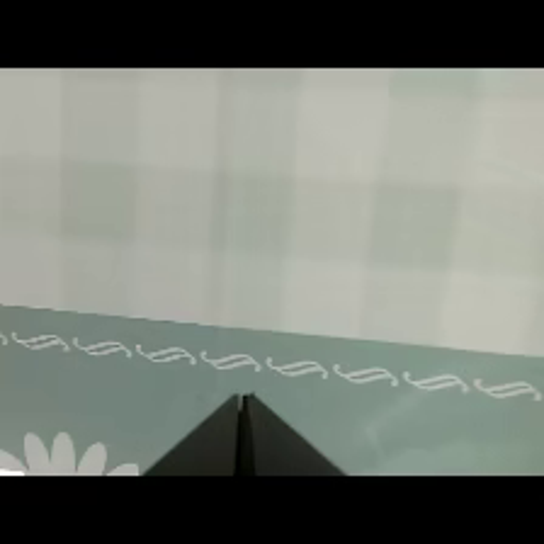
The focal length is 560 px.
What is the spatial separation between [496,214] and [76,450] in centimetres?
27.4

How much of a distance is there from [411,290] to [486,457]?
0.105 m

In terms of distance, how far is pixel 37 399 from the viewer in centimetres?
33.8

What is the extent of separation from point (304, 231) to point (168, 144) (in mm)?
85

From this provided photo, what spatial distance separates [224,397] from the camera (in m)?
0.322

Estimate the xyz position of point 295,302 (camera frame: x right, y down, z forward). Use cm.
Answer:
(3.2, 0.0, 30.3)

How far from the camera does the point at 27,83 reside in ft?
0.963

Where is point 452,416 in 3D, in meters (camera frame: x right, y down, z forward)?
(0.119, 0.063, 0.306)

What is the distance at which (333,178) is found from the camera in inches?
11.27

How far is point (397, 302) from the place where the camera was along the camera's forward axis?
296mm

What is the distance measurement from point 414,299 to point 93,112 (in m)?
0.196

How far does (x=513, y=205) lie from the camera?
278mm

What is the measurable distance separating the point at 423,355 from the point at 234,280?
4.34 inches

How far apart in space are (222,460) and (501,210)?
21.3cm

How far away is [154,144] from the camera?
29.3cm

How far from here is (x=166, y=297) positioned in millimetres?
312

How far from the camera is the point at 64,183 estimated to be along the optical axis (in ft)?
0.998

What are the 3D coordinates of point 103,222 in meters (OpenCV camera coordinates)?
(-0.073, -0.044, 0.307)
